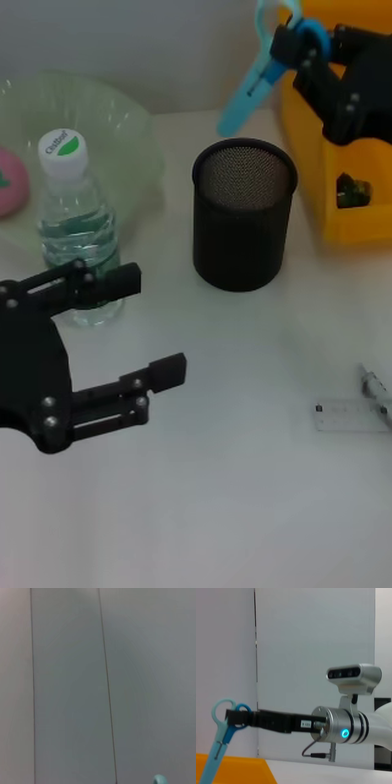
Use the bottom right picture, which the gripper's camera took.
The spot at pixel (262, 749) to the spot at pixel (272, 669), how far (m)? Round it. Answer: 0.29 meters
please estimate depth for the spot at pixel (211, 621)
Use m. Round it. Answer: 0.66 meters
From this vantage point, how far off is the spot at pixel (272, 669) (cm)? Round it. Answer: 88 centimeters
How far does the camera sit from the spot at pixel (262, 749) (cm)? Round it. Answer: 90 centimeters
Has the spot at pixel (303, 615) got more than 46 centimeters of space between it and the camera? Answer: yep
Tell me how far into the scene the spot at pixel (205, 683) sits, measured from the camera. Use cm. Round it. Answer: 64 centimeters
